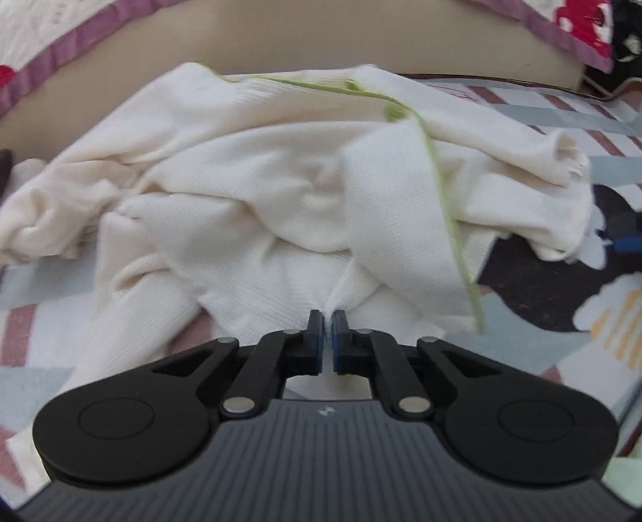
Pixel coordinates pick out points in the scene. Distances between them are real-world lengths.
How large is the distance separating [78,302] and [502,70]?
704 mm

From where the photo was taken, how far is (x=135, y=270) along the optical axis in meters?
0.183

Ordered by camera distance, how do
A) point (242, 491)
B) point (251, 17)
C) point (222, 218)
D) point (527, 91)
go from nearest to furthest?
1. point (242, 491)
2. point (222, 218)
3. point (251, 17)
4. point (527, 91)

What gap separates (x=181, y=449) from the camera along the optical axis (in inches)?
1.80

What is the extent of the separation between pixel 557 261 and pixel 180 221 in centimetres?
28.1

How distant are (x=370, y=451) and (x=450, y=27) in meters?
0.531

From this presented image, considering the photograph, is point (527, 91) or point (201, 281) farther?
point (527, 91)

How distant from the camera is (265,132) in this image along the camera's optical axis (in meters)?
0.185

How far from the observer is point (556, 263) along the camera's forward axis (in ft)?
0.619

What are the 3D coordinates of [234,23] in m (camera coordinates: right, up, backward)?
(-0.123, 0.320, -0.304)

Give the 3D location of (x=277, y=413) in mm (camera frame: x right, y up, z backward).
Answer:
(-10, -35, -60)

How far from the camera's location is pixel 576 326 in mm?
154

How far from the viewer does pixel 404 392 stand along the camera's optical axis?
0.219ft

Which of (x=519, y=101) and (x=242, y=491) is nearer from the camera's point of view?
(x=242, y=491)

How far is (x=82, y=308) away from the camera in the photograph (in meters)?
0.198

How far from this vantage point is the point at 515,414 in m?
0.052

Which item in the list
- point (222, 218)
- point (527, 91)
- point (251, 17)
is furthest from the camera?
point (527, 91)

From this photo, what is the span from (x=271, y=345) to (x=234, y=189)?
0.111 m

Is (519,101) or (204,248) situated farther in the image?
(519,101)

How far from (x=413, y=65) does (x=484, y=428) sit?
0.498 meters

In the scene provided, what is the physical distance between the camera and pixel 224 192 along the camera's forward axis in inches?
6.79

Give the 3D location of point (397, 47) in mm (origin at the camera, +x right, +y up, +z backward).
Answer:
(113, 320, -368)

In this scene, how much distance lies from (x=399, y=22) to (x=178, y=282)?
447 millimetres
